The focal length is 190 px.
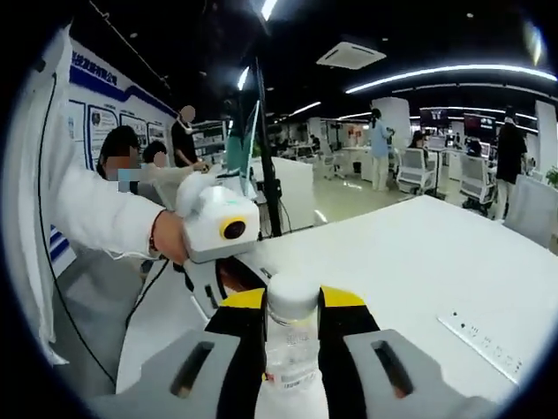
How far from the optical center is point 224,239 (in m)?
0.164

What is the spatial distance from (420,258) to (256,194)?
477mm

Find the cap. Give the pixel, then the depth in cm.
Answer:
(293, 292), 10.0 cm

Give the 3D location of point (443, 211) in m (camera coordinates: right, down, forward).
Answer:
(0.667, 0.015, 0.539)

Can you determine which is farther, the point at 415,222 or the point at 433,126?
the point at 433,126

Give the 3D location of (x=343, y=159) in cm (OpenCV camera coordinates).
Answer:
(168.0, -129.8, 452.9)

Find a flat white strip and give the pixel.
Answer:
(482, 339)

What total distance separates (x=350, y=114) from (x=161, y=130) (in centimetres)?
503.6

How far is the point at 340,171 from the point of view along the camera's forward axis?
4.566 m

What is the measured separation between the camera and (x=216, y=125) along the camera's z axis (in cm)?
448.3

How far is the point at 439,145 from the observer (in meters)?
2.119

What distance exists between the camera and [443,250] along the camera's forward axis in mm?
347

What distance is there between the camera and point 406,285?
29.5 centimetres

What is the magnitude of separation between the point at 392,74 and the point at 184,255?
4707 mm

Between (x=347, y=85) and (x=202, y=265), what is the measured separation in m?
5.435

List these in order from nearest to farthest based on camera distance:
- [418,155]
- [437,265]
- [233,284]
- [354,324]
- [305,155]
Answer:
1. [354,324]
2. [233,284]
3. [437,265]
4. [418,155]
5. [305,155]

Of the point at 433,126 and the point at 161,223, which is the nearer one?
the point at 161,223

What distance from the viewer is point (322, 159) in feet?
15.522

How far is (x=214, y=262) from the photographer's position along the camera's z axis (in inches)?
6.84
